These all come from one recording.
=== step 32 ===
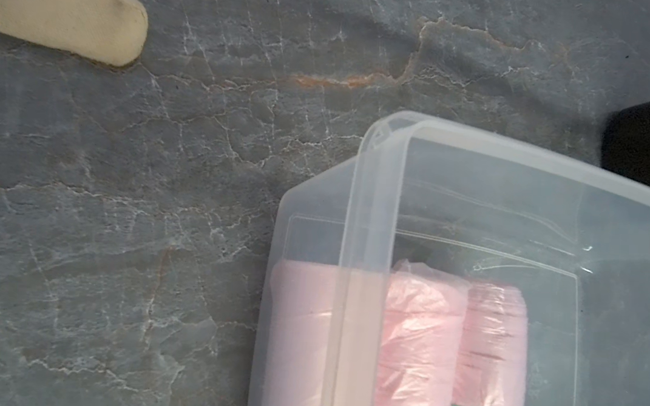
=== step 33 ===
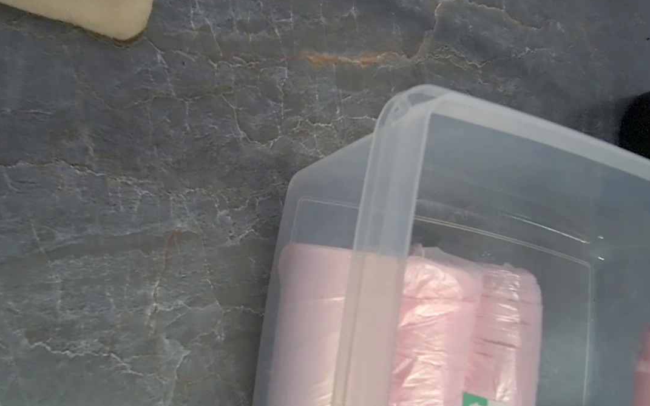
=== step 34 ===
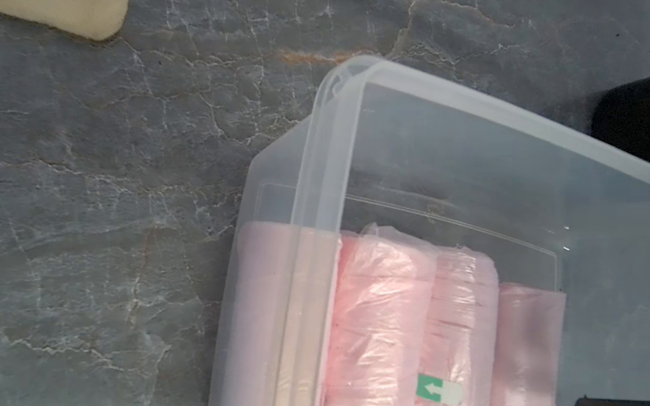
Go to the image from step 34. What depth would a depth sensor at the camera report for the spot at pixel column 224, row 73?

Approximately 0.199 m.

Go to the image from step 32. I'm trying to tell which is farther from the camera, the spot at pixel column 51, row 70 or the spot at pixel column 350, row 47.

The spot at pixel column 350, row 47.

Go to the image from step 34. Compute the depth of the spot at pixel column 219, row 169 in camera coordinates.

Approximately 0.194 m.

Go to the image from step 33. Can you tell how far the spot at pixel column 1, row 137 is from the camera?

Approximately 0.138 m.

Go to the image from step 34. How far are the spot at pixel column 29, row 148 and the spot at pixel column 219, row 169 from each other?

Approximately 0.083 m.

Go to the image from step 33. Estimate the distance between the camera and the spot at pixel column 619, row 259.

Approximately 0.354 m.

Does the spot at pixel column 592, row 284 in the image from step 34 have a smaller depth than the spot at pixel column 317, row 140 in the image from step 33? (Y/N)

N.

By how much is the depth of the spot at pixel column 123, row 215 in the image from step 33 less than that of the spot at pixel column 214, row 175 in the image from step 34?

0.031 m.

